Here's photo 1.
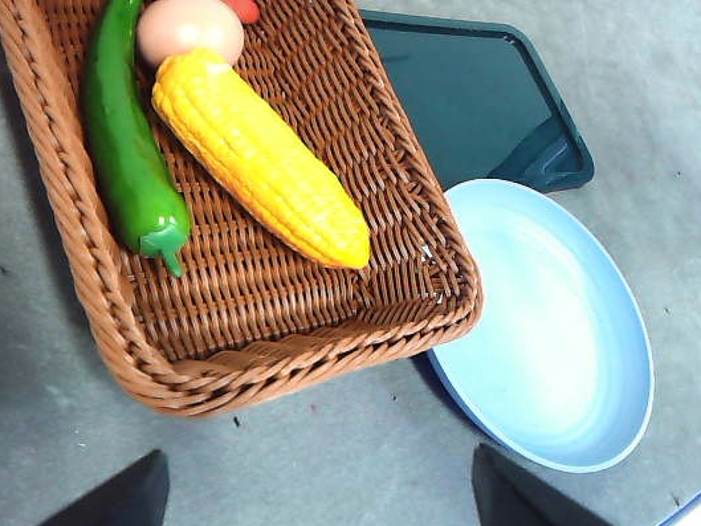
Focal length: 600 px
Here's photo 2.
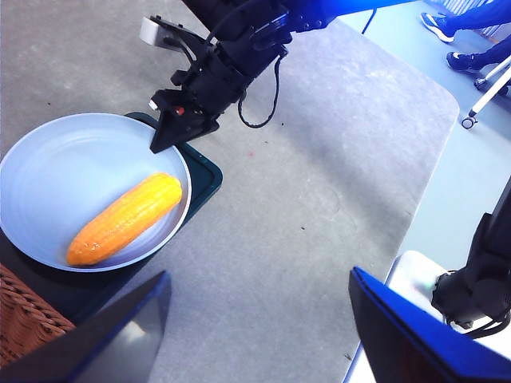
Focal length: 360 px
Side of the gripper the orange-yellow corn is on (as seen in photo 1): left
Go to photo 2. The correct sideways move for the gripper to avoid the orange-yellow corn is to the right.
